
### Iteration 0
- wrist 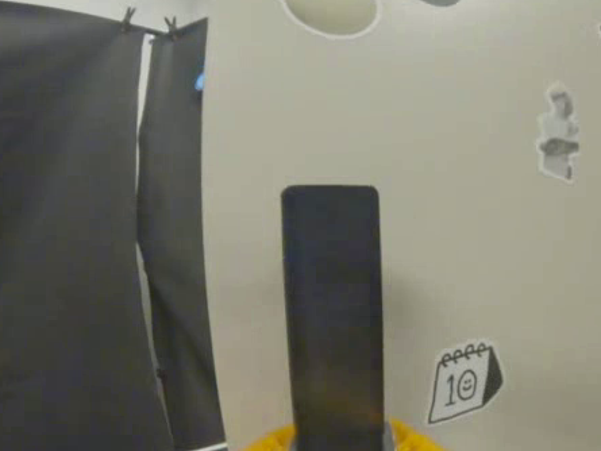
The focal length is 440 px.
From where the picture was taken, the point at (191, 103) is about 1.24 metres away.
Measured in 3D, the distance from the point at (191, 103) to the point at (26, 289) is 0.74 metres.

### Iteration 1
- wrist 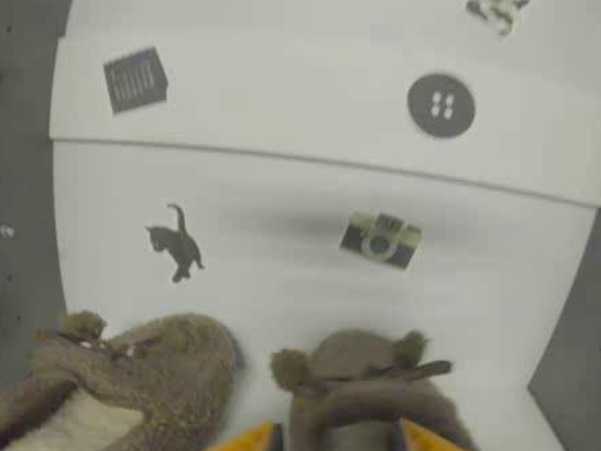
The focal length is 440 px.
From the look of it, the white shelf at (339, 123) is 0.23 metres from the camera.
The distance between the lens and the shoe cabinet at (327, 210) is 0.24 metres.
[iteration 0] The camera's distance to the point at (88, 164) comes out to 1.12 metres.

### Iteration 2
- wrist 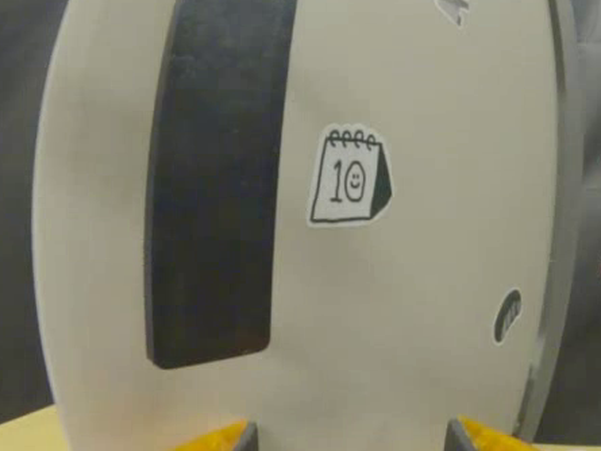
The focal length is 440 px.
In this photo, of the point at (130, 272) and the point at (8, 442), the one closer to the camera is the point at (130, 272).

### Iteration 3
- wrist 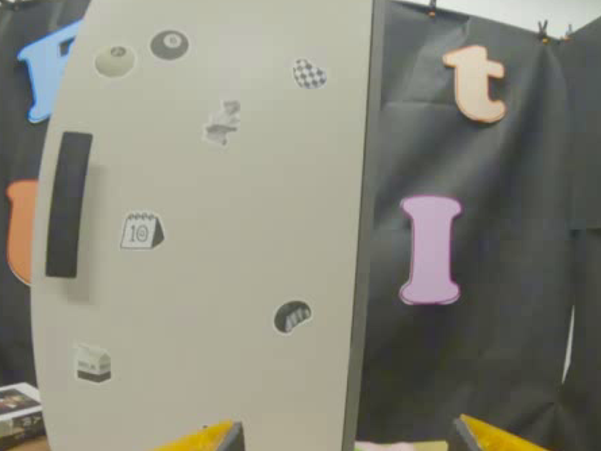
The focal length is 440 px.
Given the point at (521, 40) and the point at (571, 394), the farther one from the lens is the point at (521, 40).
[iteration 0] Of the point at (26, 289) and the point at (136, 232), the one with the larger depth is the point at (136, 232).
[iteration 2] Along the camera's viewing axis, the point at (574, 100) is 0.32 metres out.
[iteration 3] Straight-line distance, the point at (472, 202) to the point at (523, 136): 0.30 metres.
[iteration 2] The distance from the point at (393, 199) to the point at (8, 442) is 0.86 metres.
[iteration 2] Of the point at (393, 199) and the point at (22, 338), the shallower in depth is the point at (393, 199).
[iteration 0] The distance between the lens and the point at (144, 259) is 1.26 metres.
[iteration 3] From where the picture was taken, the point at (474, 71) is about 1.16 metres away.
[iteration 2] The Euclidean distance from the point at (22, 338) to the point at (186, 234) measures 1.01 metres.
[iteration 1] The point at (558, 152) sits 0.22 metres from the camera.
